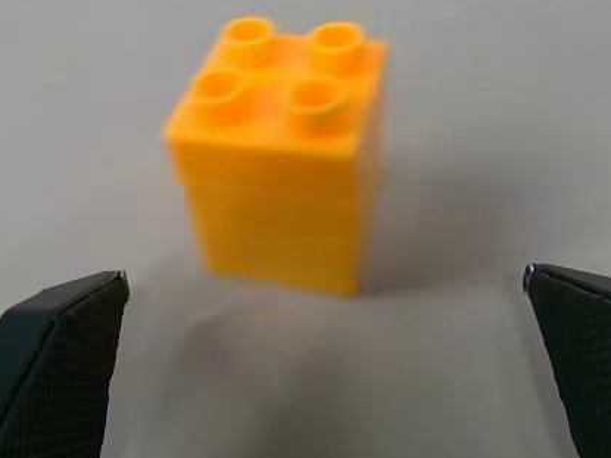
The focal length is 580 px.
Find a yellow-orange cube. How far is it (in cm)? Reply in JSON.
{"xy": [278, 153], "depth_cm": 8.7}
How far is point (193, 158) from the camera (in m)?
0.09
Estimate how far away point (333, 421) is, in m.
0.10
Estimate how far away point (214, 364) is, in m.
0.10
